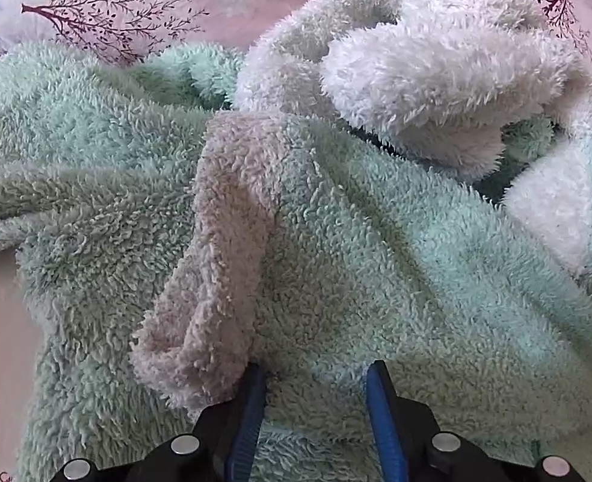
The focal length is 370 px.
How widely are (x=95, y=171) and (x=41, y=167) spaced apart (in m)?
0.027

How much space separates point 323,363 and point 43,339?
96 millimetres

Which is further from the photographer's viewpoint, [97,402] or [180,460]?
[97,402]

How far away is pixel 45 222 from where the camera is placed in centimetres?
11.5

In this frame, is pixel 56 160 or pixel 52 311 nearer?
pixel 52 311

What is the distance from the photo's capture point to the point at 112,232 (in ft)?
0.412

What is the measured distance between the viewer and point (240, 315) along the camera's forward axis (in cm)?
10.7

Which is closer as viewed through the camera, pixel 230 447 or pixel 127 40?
pixel 230 447

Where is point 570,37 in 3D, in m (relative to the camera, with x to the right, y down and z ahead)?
(0.200, -0.161, 0.189)

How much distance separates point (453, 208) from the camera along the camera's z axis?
0.145 meters

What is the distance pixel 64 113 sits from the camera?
0.474 feet

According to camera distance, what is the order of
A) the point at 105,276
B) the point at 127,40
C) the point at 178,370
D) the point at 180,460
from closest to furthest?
the point at 180,460
the point at 178,370
the point at 105,276
the point at 127,40

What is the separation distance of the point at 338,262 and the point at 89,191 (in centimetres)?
9.9

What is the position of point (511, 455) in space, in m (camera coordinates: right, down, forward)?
(0.082, 0.080, 0.107)

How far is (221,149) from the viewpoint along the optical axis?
0.130 meters

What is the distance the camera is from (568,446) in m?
0.114

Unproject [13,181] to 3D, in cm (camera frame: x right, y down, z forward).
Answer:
(-11.2, -2.7, 11.4)

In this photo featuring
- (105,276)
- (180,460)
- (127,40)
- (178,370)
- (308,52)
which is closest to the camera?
(180,460)

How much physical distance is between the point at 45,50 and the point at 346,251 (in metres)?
0.202

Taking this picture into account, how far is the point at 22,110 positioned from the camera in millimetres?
140

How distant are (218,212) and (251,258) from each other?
0.059ft

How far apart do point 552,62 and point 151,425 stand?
227 mm

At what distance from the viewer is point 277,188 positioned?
0.127 m
